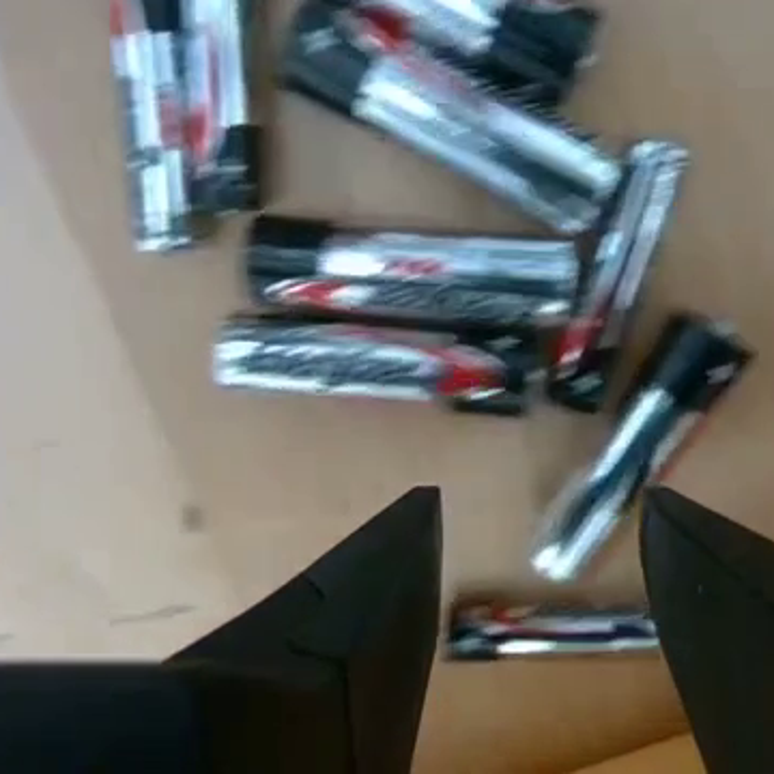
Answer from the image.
1. If the thinner battery near <280, 353> and the small silver-and-black cylindrical battery near <441, 280> got mixed up and traded places, where would the thinner battery near <280, 353> sit relative to the small silver-and-black cylindrical battery near <441, 280> afterward, right or left?
right
2. If this photo were flipped top-to-bottom, would the small silver-and-black cylindrical battery near <441, 280> be to the right or left of the thinner battery near <280, 353>?
right
